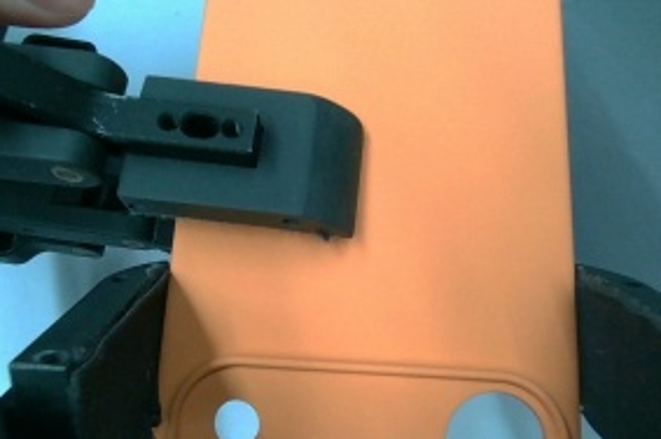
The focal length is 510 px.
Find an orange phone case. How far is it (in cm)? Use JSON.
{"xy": [358, 330], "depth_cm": 8.1}
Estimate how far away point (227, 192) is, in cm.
8.3
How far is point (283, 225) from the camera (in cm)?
8.1
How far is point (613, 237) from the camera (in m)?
0.18
